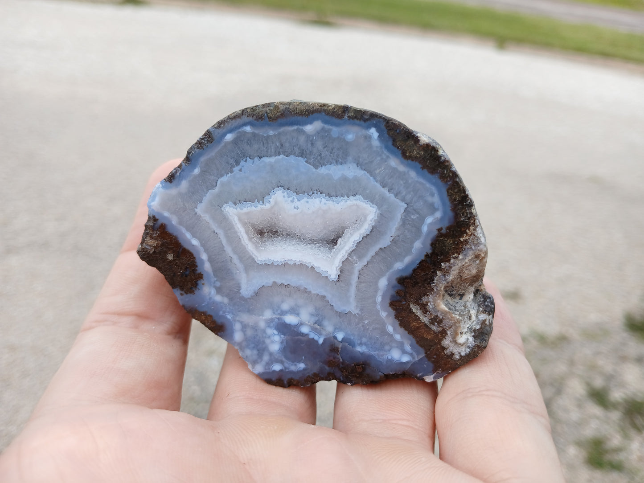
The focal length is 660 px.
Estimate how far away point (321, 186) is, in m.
0.12
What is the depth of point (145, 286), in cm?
13.6
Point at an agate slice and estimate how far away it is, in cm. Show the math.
Location: (323, 245)
Opposite edges: (161, 183), (493, 312)
Apparent size = √((493 − 161)² + (312 − 183)²) = 356 px
Actual size ≈ 6.8 cm
Distance = focal length × actual size ÷ apparent size = 660 × 6.8 ÷ 356 = 12.6 cm
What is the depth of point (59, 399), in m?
0.11
